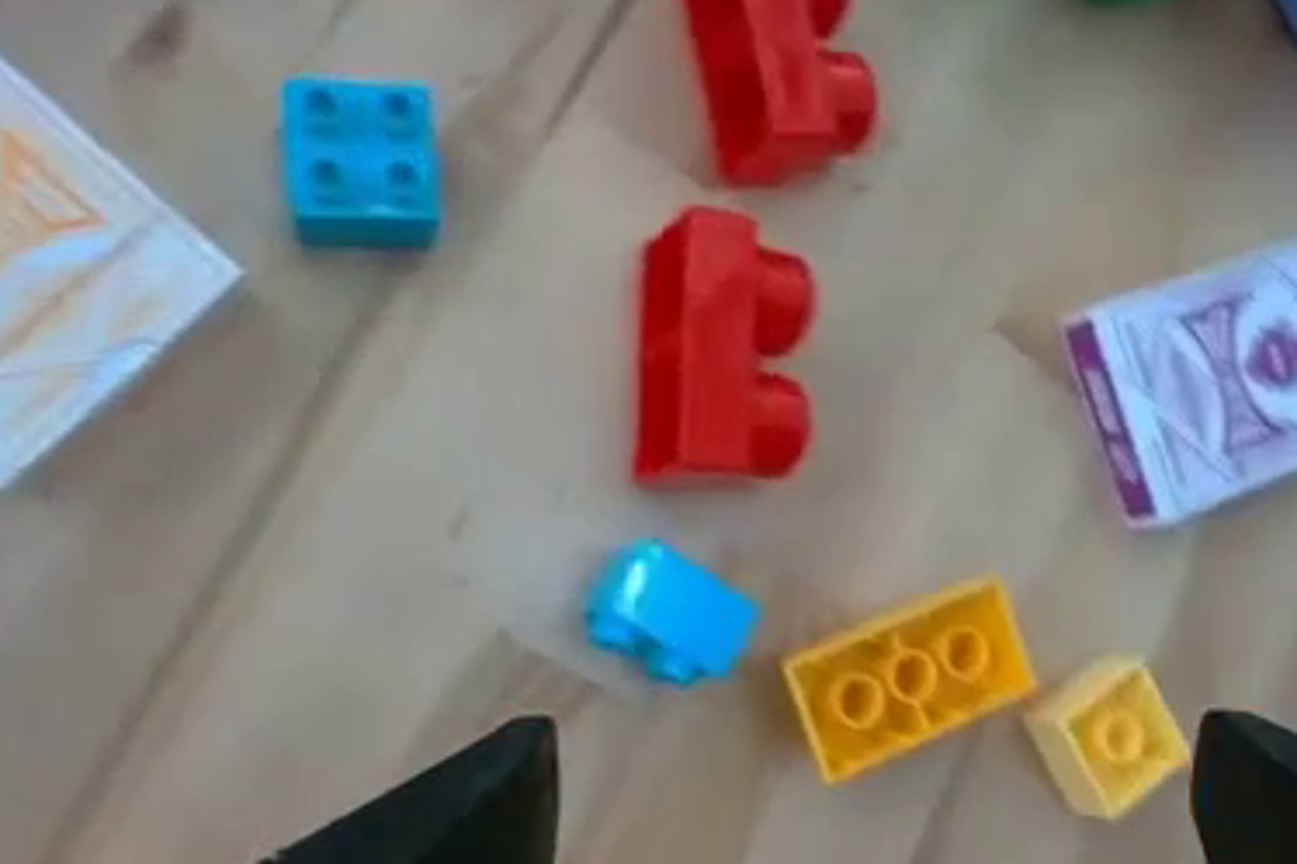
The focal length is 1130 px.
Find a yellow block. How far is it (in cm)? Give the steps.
Position in the image: (1101, 726)
Edges: (1073, 680), (1143, 796)
Size in pixels = sqrt((1143 - 1073)^2 + (796 - 680)^2) = 135 px
Real size ≈ 3.7 cm
Depth = focal length * real size / size in pixels = 1130 * 3.7 / 135 = 31.0 cm
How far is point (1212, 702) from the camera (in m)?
0.342
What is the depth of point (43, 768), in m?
0.238
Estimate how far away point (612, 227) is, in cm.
29.0
